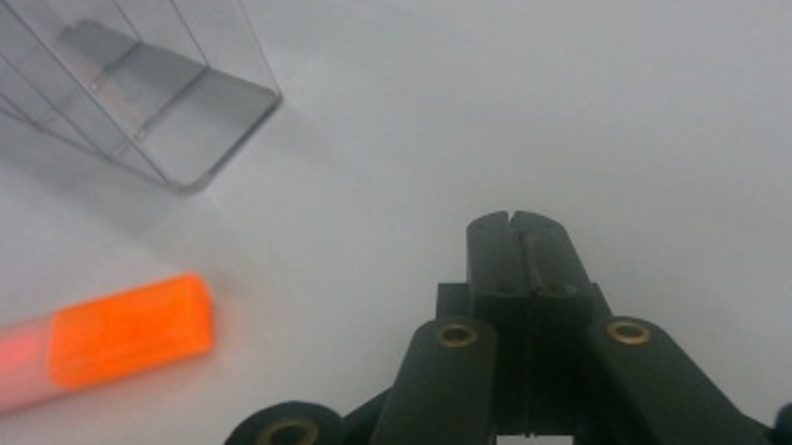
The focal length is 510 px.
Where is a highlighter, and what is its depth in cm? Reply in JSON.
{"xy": [118, 336], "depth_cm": 14.3}
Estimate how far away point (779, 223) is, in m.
0.171
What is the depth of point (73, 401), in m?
0.149
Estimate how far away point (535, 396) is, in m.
0.084
